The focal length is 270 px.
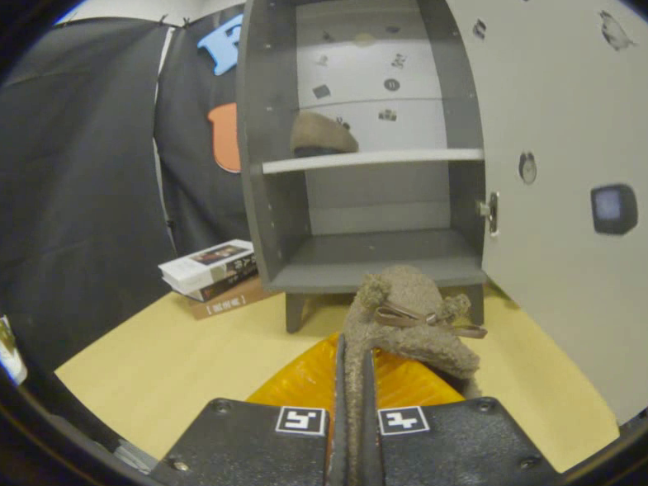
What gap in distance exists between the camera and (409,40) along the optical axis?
0.465 metres

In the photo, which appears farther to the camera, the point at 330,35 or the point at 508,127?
the point at 330,35

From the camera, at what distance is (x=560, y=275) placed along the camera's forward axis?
0.172 m

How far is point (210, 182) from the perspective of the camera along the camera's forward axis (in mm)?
924

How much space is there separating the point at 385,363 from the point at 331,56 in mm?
727

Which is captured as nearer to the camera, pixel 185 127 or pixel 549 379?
pixel 549 379

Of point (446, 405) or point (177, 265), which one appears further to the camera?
point (177, 265)

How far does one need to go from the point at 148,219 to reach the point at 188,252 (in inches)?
9.50

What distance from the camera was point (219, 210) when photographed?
0.949 m

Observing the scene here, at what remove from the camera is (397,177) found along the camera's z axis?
0.586m

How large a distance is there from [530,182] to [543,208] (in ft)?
0.126

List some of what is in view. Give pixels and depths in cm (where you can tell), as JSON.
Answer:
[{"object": "grey shoe cabinet", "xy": [277, 202], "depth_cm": 48.1}, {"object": "bottom shelf", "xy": [384, 257], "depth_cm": 48.6}, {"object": "fuzzy brown shoe", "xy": [410, 318]}]

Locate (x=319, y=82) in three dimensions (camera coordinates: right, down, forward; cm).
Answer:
(-2.2, -44.9, 55.2)

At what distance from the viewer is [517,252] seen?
0.258m

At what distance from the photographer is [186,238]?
102.9 cm

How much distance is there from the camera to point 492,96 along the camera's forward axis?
0.802 ft

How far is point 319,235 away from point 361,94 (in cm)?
40.8

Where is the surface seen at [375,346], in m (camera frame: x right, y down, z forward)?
(0.025, 0.060, 0.126)
